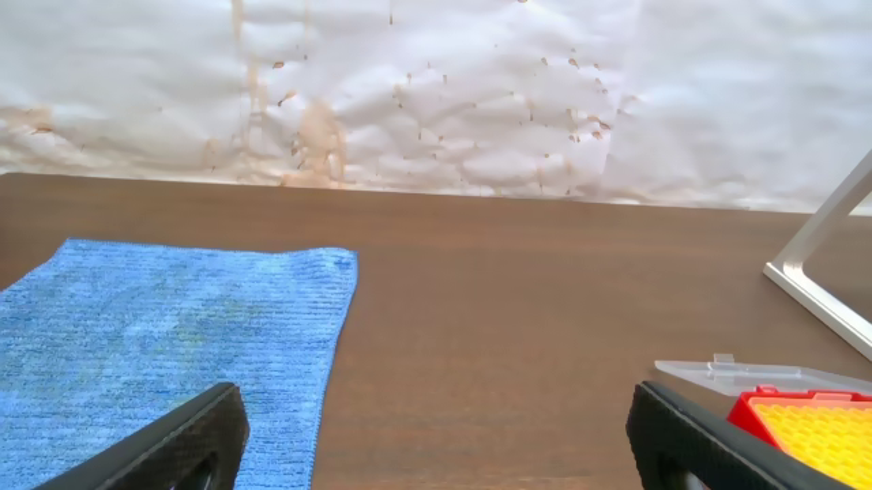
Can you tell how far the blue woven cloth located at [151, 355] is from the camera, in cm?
32.3 cm

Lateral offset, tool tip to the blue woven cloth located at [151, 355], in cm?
21.4 cm left

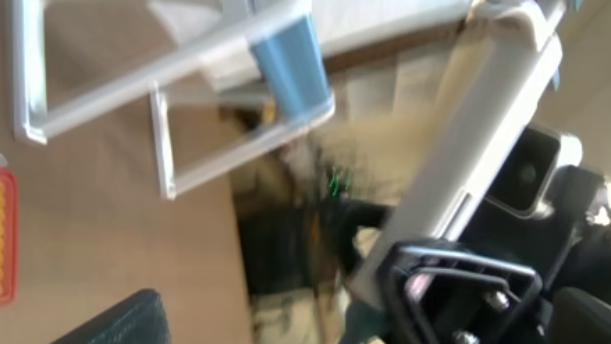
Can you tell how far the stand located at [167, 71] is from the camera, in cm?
40.9 cm

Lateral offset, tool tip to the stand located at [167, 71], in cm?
18.4 cm left

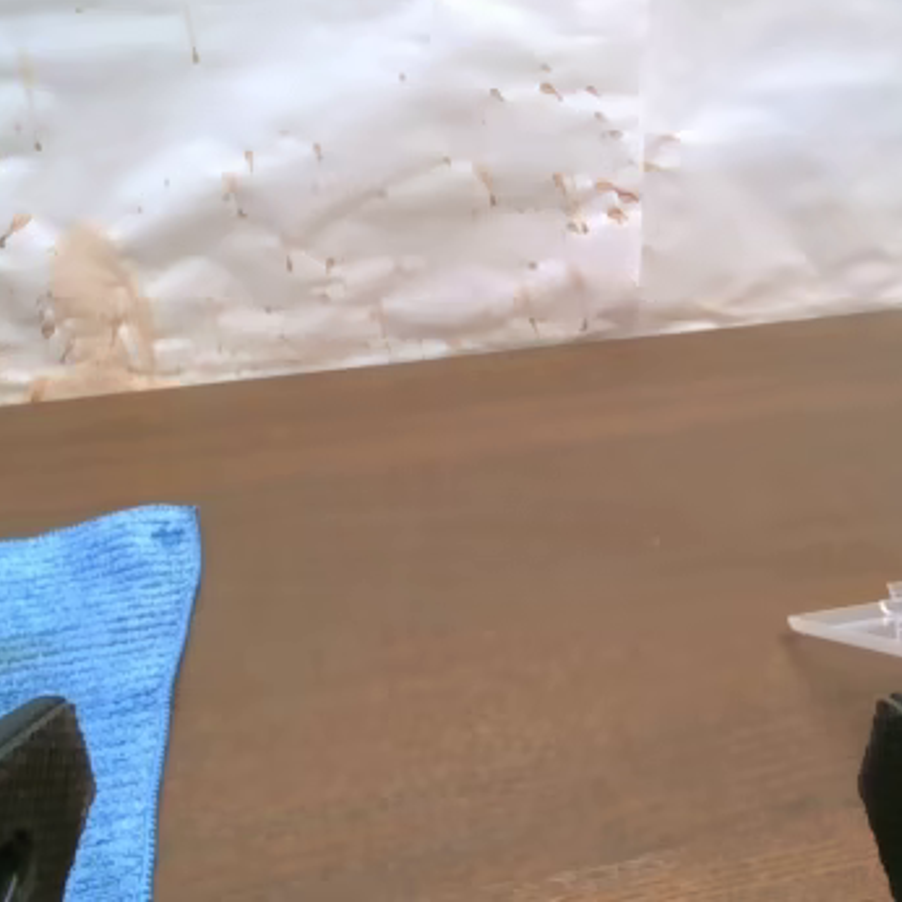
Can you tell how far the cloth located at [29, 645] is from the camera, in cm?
36.7 cm

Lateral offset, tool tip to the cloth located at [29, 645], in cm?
19.9 cm left

